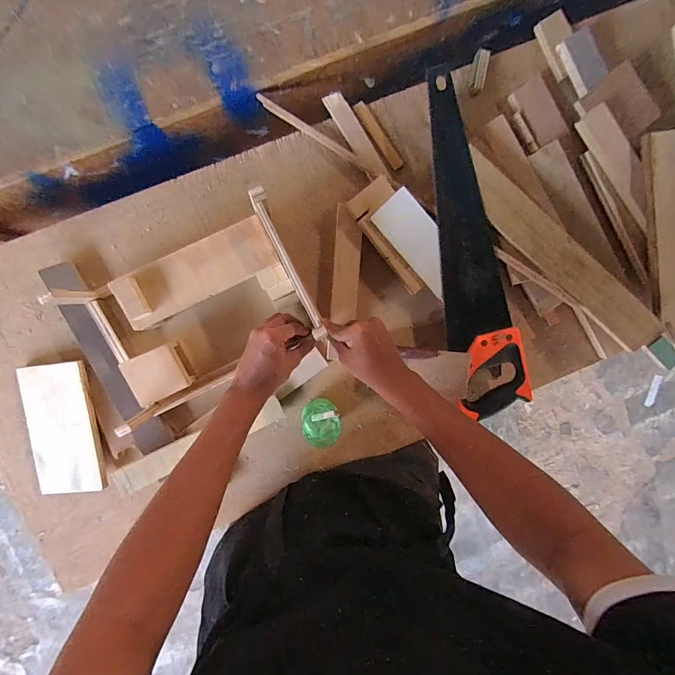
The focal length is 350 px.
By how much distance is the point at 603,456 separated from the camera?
1469mm

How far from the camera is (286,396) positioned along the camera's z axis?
1.847 feet

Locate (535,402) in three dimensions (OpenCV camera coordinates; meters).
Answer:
(0.823, 0.269, 1.462)

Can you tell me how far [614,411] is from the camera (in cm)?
144.4

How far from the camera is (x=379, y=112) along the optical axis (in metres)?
0.54

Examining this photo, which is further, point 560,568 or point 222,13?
point 222,13

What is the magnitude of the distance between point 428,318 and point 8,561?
1.78m

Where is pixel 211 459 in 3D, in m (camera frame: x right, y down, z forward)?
(-0.134, 0.130, 0.373)

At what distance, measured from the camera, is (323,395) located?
22.43 inches

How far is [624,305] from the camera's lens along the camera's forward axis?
52.5 centimetres

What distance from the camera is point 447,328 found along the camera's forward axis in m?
0.56

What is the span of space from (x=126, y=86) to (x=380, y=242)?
412 millimetres

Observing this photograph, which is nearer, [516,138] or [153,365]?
[153,365]

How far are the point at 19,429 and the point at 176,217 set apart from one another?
15.66 inches

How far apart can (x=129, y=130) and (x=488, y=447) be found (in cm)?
63.3

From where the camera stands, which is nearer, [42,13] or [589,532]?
[589,532]

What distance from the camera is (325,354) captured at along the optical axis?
0.56 m

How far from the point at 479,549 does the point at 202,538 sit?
0.34 metres

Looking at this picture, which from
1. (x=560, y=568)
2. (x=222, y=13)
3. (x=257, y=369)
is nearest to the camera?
(x=560, y=568)

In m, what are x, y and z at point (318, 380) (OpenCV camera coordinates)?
(-0.031, 0.069, 0.568)

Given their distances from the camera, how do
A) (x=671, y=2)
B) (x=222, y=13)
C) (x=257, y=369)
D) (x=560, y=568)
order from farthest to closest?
(x=671, y=2), (x=222, y=13), (x=257, y=369), (x=560, y=568)

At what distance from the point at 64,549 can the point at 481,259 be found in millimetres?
781

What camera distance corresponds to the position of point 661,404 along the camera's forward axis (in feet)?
4.69
